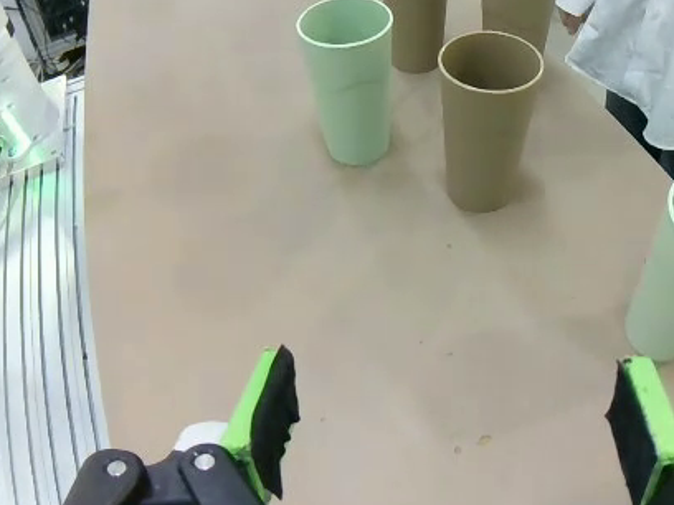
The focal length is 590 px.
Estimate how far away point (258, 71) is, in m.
0.742
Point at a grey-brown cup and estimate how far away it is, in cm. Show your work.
Location: (491, 68)
Edges: (490, 32), (490, 210)
Size in the image = 210 - 32 = 178 px
Physical size ≈ 16.8 cm
Depth = focal length * physical size / size in the image = 590 * 16.8 / 178 = 55.7 cm
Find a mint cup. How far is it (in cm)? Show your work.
Location: (341, 88)
Edges: (311, 81), (389, 81)
Size in the image = 389 - 311 = 78 px
Physical size ≈ 7.2 cm
Depth = focal length * physical size / size in the image = 590 * 7.2 / 78 = 54.5 cm
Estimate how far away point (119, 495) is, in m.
0.074
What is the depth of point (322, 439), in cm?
42.3
